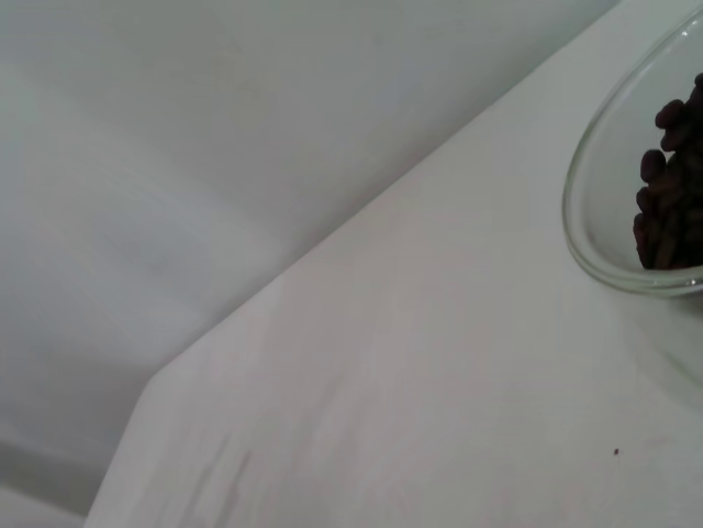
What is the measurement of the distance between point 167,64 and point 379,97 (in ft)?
0.535

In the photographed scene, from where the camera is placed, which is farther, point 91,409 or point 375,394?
point 91,409

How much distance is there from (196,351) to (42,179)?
27.2 cm

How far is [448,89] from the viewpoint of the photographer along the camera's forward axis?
490mm

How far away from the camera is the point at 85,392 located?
98.5cm

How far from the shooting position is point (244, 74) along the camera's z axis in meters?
0.505

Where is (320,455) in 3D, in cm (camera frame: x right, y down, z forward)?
(-2.4, 11.7, 41.2)

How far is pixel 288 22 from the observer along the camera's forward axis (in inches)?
18.34

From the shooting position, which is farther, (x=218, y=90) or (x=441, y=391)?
(x=218, y=90)

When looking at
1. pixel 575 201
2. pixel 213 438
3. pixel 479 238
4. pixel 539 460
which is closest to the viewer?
pixel 575 201

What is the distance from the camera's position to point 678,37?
17.9cm

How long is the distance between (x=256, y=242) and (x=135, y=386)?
1.339 ft

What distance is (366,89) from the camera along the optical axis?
50.0cm

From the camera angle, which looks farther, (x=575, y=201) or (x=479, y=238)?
(x=479, y=238)

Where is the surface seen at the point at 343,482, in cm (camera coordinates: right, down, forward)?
(-0.9, 12.1, 37.3)

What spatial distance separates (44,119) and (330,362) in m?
0.330

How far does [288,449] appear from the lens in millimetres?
454

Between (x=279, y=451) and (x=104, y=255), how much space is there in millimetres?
358

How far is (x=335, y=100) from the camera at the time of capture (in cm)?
51.3

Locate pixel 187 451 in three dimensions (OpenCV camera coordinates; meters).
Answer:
(-0.163, 0.176, 0.635)

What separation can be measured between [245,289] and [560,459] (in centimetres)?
51.8

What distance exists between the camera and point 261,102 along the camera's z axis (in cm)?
52.5

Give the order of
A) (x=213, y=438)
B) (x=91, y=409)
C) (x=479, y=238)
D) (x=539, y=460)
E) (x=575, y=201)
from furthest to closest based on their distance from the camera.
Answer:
(x=91, y=409) → (x=213, y=438) → (x=479, y=238) → (x=539, y=460) → (x=575, y=201)
